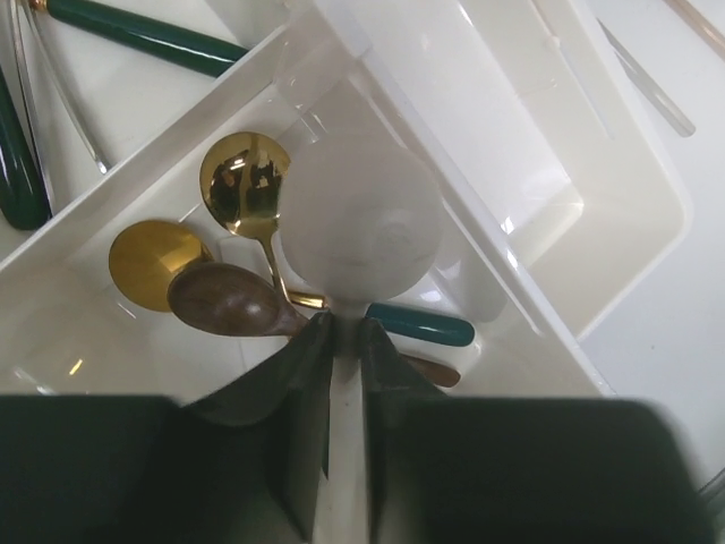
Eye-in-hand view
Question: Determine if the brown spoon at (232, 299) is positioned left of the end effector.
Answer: yes

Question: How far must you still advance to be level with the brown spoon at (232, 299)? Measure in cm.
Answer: 2.9

